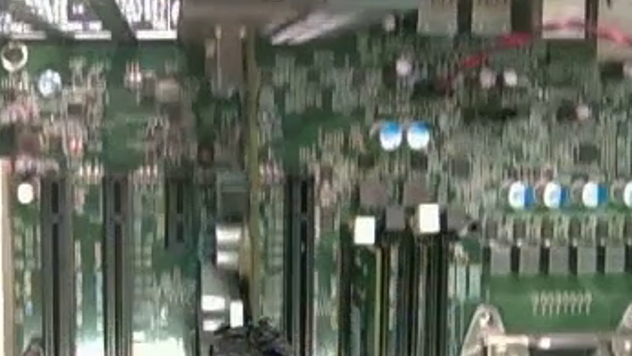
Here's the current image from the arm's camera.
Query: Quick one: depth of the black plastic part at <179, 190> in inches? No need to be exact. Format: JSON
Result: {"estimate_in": 10}
